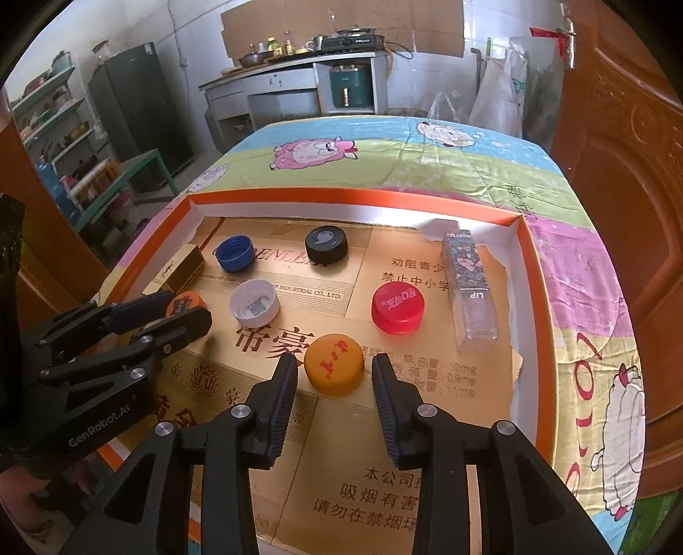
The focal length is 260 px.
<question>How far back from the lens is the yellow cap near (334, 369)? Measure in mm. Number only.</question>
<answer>121</answer>
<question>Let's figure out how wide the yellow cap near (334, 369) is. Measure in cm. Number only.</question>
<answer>2.9</answer>
